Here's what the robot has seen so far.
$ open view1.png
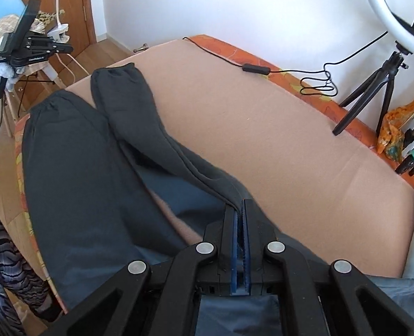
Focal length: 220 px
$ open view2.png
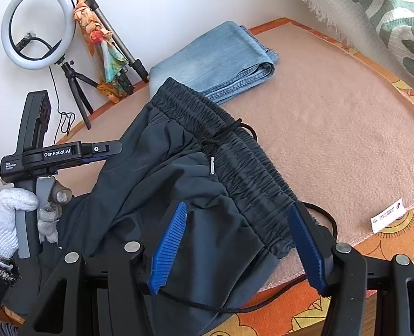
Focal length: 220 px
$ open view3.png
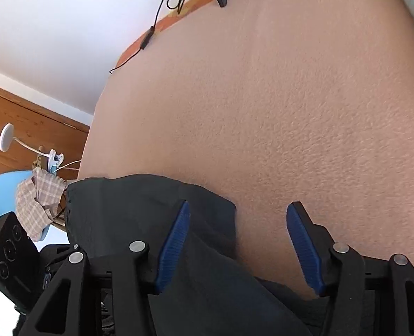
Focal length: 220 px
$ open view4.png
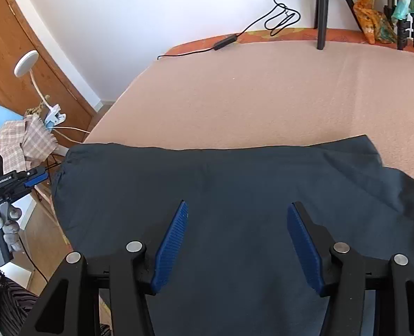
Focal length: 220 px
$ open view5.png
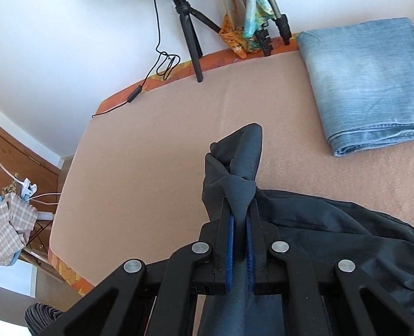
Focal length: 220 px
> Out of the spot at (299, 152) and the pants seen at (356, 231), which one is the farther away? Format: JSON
{"estimate": "spot at (299, 152)"}
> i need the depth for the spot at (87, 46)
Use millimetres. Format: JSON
{"estimate_mm": 536}
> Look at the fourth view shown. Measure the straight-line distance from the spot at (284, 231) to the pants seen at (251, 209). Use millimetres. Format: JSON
{"estimate_mm": 41}
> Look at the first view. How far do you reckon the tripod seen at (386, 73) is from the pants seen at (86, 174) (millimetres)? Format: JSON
{"estimate_mm": 527}
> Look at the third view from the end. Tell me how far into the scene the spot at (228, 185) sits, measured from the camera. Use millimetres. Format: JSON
{"estimate_mm": 183}
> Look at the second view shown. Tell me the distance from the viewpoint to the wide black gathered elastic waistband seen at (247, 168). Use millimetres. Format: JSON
{"estimate_mm": 222}
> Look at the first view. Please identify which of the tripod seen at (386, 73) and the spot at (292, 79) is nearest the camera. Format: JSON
{"estimate": "tripod seen at (386, 73)"}
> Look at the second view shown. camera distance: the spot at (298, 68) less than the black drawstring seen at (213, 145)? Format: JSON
{"estimate": false}
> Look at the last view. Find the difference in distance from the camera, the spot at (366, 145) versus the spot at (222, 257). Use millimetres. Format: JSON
{"estimate_mm": 141}
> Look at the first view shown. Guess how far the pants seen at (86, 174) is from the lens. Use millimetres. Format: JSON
{"estimate_mm": 297}
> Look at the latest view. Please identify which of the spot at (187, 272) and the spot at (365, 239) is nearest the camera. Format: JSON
{"estimate": "spot at (187, 272)"}
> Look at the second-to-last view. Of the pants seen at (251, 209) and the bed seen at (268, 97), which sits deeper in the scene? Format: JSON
{"estimate": "bed"}
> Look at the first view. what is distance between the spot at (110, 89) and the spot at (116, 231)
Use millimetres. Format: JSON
{"estimate_mm": 303}
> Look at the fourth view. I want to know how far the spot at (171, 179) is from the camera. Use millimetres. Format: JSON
{"estimate_mm": 282}
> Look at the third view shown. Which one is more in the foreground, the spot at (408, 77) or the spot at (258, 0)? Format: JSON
{"estimate": "spot at (408, 77)"}
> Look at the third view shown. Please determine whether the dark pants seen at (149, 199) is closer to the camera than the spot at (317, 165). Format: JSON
{"estimate": false}
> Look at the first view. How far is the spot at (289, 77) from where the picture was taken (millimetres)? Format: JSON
{"estimate_mm": 472}
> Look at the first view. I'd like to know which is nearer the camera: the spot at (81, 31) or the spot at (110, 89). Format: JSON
{"estimate": "spot at (110, 89)"}
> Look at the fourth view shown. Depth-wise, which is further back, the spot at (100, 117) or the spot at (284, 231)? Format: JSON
{"estimate": "spot at (100, 117)"}
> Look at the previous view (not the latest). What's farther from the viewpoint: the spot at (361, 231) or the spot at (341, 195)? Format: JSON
{"estimate": "spot at (341, 195)"}
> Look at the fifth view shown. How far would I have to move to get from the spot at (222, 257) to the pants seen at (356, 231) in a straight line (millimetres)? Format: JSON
{"estimate_mm": 186}
